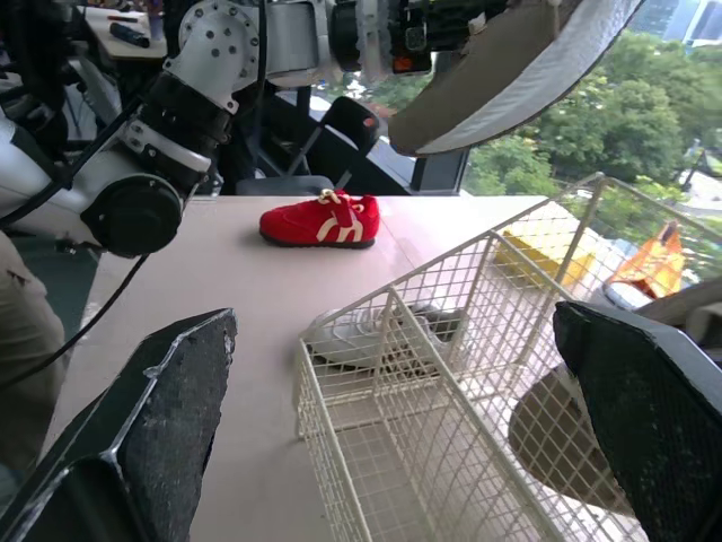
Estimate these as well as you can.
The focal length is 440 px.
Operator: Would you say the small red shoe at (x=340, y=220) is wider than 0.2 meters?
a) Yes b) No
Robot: b
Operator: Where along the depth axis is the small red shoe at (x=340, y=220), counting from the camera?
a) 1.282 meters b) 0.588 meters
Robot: b
